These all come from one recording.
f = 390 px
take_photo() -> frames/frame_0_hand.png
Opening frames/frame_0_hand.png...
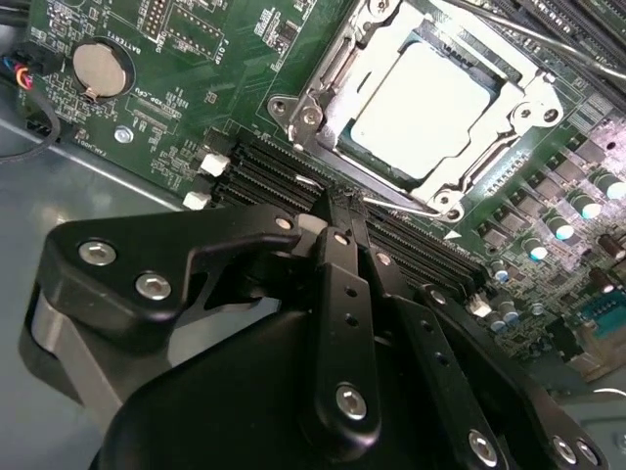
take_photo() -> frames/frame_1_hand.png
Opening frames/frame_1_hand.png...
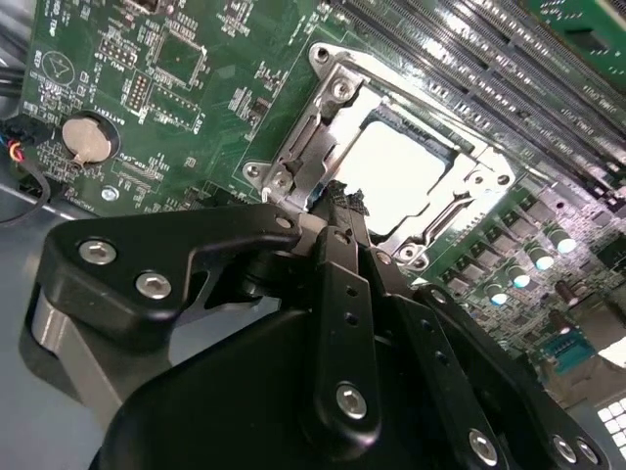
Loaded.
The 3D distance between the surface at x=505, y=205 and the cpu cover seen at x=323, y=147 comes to 3in.
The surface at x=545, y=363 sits 9in from the camera.
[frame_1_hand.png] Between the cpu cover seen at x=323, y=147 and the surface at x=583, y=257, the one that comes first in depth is the cpu cover seen at x=323, y=147.
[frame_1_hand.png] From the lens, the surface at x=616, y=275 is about 8in away.
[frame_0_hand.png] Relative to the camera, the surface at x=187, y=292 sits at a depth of 3in.
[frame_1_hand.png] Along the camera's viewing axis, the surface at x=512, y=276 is 8in out.
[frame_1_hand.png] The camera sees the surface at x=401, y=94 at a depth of 6in.
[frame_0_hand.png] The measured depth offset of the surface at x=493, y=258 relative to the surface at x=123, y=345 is 5in.
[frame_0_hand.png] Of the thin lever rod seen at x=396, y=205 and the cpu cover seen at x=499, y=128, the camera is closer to the cpu cover.
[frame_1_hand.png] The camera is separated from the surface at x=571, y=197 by 7in.
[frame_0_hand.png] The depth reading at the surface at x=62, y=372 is 3in.
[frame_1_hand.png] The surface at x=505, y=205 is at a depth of 7in.
